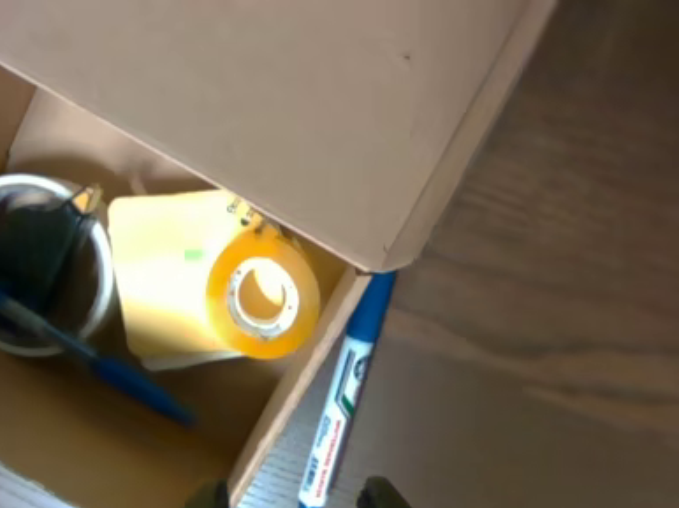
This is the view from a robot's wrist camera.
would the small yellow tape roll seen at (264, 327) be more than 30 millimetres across Yes
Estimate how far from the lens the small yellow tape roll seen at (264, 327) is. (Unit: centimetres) 26.3
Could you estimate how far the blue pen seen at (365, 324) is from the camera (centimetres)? 28.0
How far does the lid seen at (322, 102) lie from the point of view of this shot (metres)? 0.193
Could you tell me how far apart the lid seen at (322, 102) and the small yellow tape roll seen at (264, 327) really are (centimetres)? 10.7
